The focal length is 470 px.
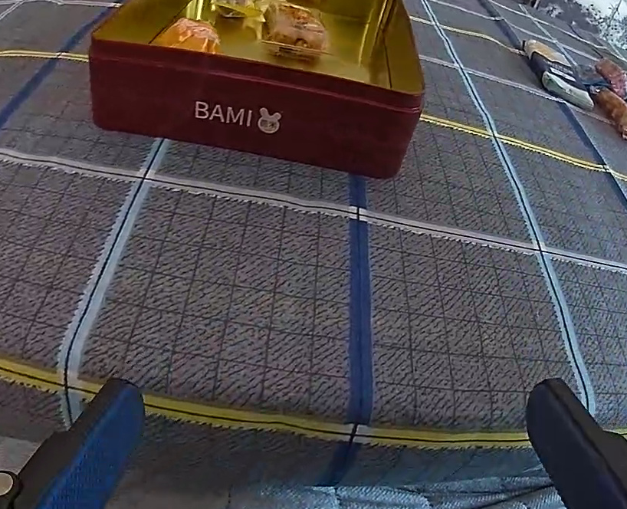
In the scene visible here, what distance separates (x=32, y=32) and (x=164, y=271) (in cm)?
27.1

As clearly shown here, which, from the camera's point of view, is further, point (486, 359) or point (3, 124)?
point (3, 124)

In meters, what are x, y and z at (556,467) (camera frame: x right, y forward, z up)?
(0.052, 0.085, -0.047)

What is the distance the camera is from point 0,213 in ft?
0.596

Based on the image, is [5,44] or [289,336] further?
[5,44]

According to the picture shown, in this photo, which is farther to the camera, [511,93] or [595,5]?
[595,5]

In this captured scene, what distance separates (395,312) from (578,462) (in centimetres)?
11.9

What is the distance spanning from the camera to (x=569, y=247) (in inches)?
9.67

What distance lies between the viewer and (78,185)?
0.203 meters

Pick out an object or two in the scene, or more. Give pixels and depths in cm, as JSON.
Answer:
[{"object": "red BAMI tin", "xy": [256, 115], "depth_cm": 22.4}, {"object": "blue plaid tablecloth", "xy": [264, 280], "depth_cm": 19.0}]

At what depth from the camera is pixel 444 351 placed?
0.184 metres

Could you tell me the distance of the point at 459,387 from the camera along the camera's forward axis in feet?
0.567

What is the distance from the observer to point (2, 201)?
187 millimetres

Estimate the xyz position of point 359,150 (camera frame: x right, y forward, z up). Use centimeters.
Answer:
(2.3, 23.5, 5.3)

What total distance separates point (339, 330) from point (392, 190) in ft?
0.311

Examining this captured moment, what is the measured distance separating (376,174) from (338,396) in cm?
12.9

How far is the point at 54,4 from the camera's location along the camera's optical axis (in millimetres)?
338

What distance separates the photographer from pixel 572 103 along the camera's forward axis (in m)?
0.403
